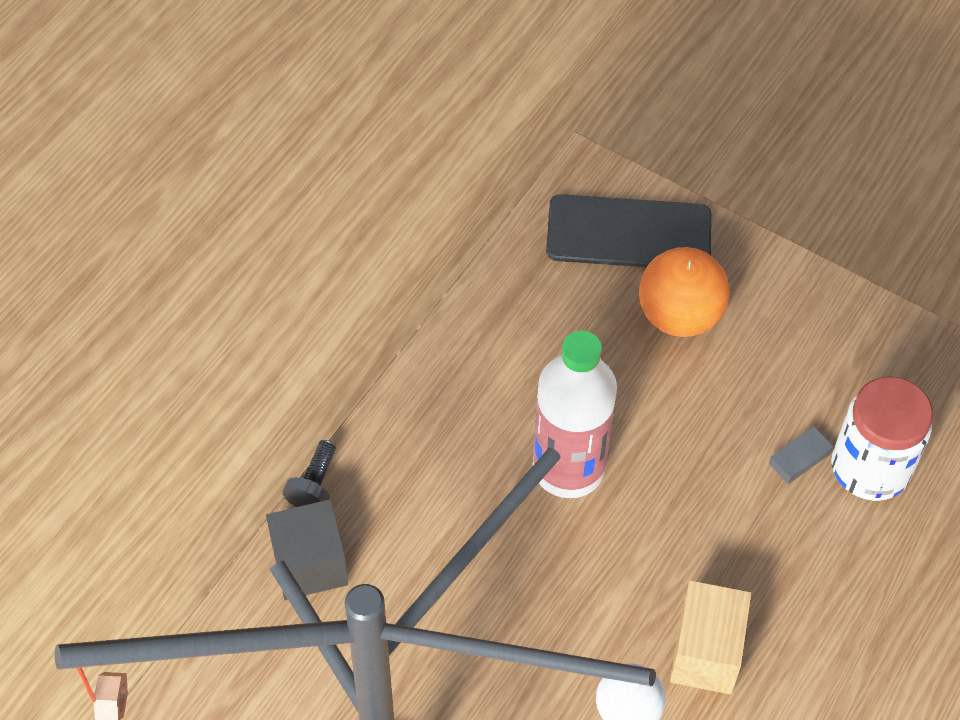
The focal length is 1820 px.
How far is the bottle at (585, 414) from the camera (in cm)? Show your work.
True size ≈ 6.0 cm
Opposite edges: (536, 411), (612, 417)
Apparent size = sqrt((612 - 536)^2 + (417 - 411)^2) = 76 px
Distance = focal length * true size / apparent size = 1820 * 6.0 / 76 = 143.7 cm
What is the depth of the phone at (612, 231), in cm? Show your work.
True size ≈ 14.9 cm
Opposite edges: (548, 227), (710, 238)
Apparent size = sqrt((710 - 548)^2 + (238 - 227)^2) = 162 px
Distance = focal length * true size / apparent size = 1820 * 14.9 / 162 = 167.4 cm
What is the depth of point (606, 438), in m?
1.48
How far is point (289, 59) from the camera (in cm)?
260.7
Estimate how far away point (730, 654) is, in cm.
140.6
